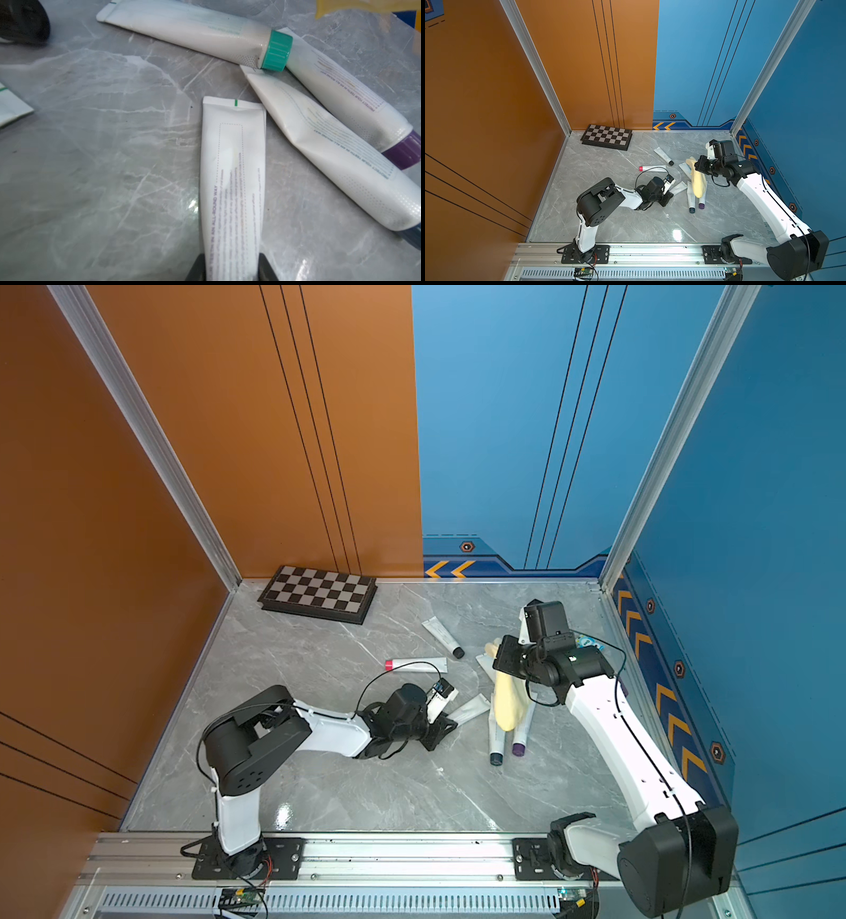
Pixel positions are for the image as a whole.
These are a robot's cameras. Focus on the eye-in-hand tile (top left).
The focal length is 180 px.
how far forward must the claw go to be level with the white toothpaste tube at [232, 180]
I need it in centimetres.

2.9 cm

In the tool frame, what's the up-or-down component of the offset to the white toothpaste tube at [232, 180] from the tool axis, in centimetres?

up by 2.9 cm

